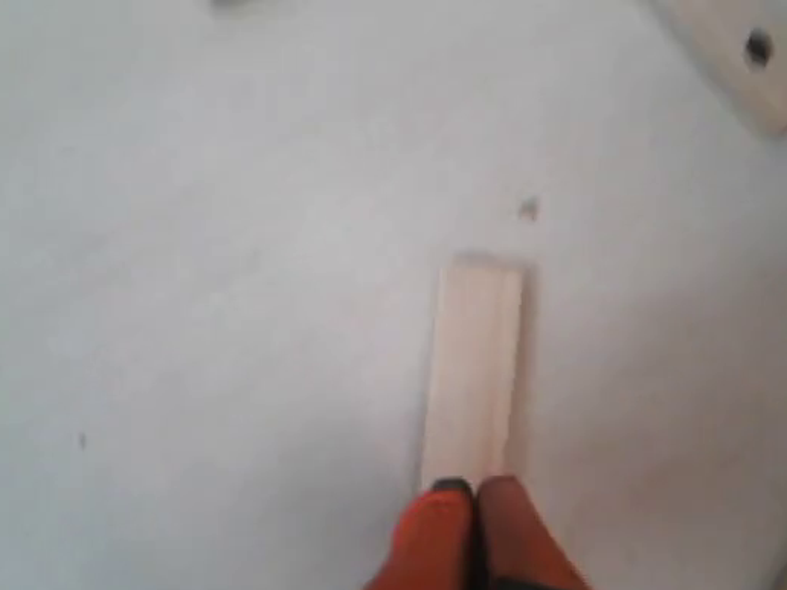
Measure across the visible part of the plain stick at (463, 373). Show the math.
Real size ≈ 2.0 cm
Opposite edges: (430, 370), (519, 379)
Size in the image = √((519 - 430)² + (379 - 370)²) = 89 px
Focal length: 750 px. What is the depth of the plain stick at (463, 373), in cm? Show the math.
Distance = focal length × real size / size in the image = 750 × 2.0 / 89 = 16.9 cm
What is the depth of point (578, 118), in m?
0.18
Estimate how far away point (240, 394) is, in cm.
14.8
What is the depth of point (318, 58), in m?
0.16
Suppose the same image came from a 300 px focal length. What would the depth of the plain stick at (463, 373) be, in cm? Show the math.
Distance = focal length × real size / size in the image = 300 × 2.0 / 89 = 6.7 cm
